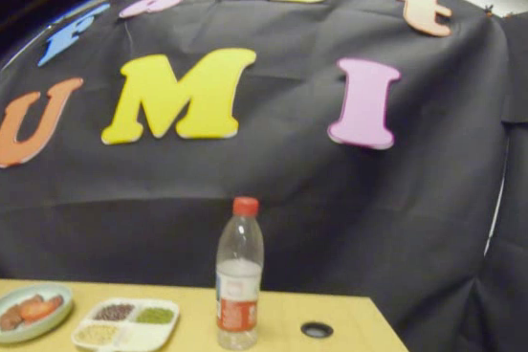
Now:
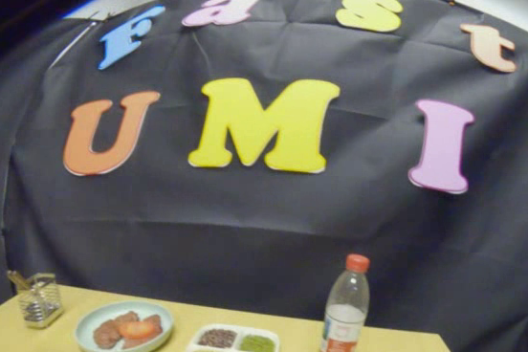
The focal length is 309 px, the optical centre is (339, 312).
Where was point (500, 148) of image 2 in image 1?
[430, 104]
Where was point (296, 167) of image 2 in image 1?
[207, 133]
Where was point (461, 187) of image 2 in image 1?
[386, 142]
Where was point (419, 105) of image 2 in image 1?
[340, 64]
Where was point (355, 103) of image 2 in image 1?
[273, 68]
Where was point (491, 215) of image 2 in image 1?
[423, 173]
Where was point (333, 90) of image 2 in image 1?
[249, 56]
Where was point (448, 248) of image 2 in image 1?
[375, 207]
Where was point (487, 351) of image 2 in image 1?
[431, 318]
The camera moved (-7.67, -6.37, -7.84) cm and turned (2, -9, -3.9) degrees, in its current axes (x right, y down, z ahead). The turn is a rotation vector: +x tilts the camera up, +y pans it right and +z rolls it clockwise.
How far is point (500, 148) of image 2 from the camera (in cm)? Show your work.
Match in image 1: (430, 104)
Lens distortion: too large to triangulate
Depth ~ 67.2 cm
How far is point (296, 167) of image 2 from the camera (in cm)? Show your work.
Match in image 1: (207, 133)
Lens distortion: too large to triangulate
Depth ~ 67.6 cm
